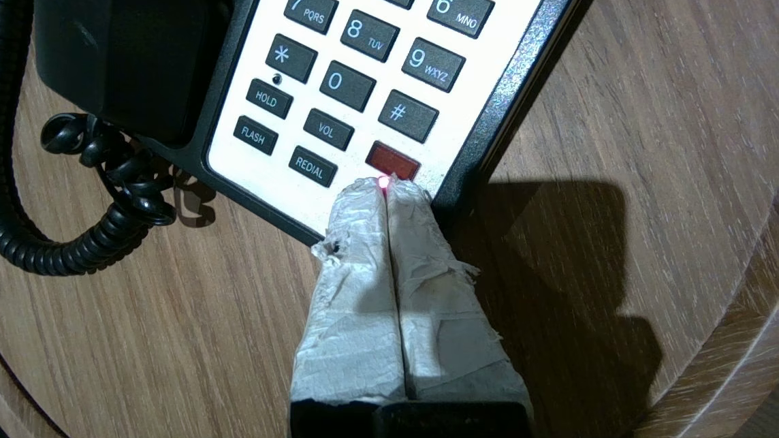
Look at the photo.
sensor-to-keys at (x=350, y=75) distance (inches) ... 5
